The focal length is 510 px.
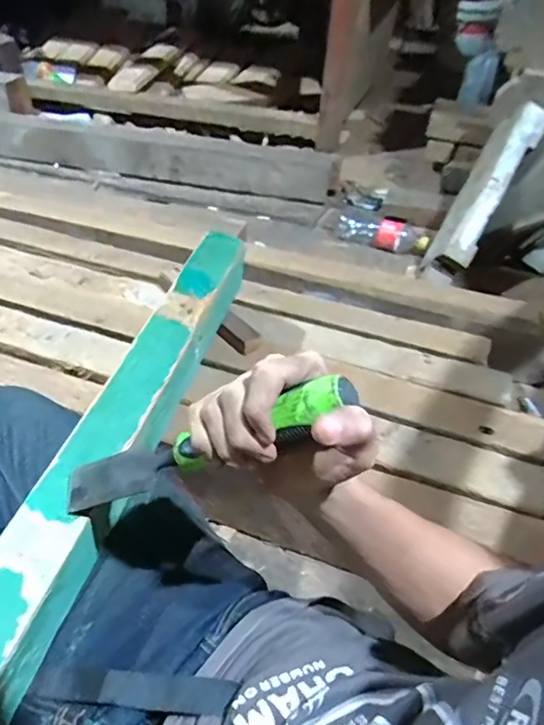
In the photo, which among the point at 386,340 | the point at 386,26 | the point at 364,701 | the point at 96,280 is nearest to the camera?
the point at 364,701

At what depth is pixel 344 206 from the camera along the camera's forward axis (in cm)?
146.6

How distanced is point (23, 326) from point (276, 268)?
459mm

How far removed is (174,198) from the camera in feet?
5.025

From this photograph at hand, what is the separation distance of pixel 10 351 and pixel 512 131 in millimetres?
1032

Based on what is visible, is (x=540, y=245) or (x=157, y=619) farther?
(x=540, y=245)

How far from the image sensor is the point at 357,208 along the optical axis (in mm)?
1475

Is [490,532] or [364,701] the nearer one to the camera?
[364,701]

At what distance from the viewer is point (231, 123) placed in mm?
1784

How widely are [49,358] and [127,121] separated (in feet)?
5.019

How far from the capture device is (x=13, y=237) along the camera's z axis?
1003 millimetres

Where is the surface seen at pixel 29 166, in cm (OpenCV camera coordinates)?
(-78.8, -62.7, 167.5)

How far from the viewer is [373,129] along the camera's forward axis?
2019mm

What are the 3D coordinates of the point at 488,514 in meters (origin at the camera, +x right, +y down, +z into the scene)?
(0.244, 0.174, 0.585)

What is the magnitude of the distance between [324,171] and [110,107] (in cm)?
100.5

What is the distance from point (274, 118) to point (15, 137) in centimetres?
83.7

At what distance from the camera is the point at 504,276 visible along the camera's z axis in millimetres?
1222

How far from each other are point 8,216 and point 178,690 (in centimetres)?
102.5

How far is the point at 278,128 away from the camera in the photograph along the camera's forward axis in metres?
1.805

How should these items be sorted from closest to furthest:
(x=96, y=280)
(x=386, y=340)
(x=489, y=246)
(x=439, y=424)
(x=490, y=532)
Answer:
(x=490, y=532), (x=439, y=424), (x=386, y=340), (x=96, y=280), (x=489, y=246)

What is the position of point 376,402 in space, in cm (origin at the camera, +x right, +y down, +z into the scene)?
(14.3, 5.8, 72.1)

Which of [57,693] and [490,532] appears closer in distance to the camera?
[57,693]

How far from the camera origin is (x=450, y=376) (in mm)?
751
